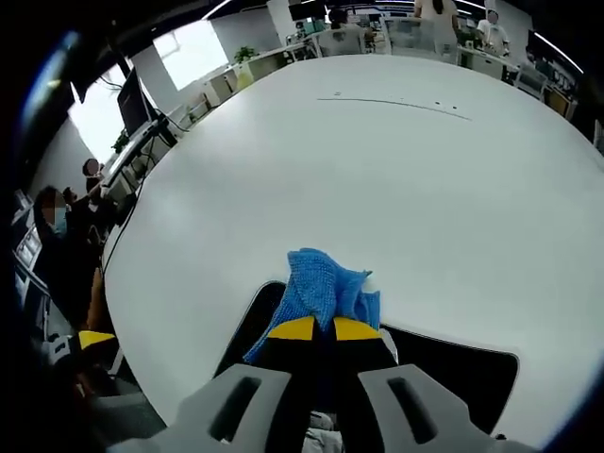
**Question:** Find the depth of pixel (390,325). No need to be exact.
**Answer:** about 12 cm

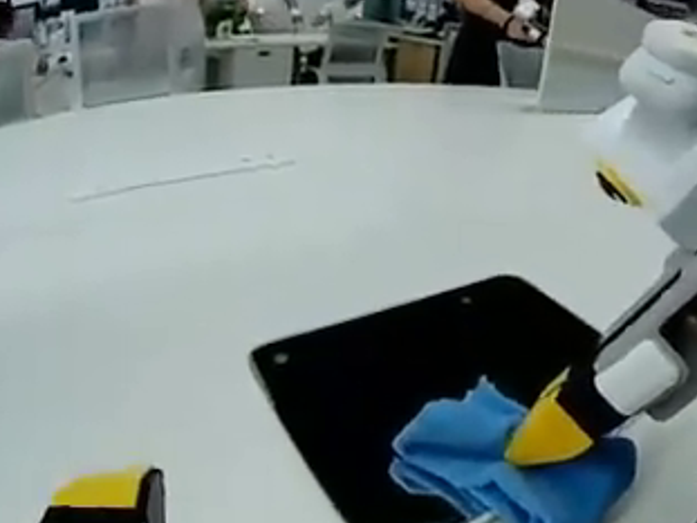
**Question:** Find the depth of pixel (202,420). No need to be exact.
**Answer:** about 25 cm

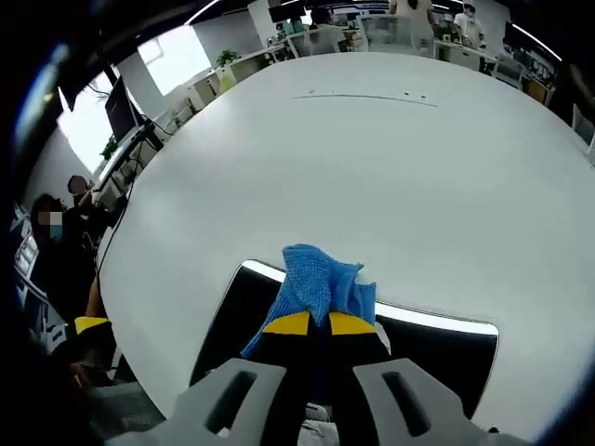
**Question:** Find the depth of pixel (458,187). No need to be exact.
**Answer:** about 16 cm

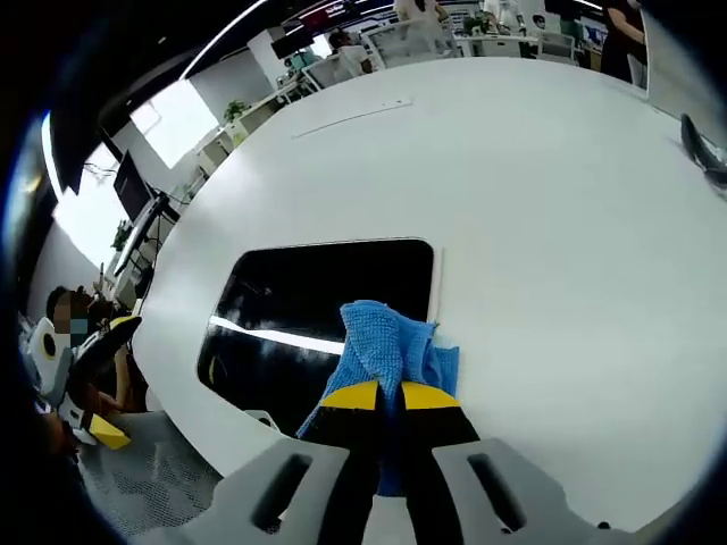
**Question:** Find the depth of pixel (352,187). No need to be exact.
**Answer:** about 26 cm

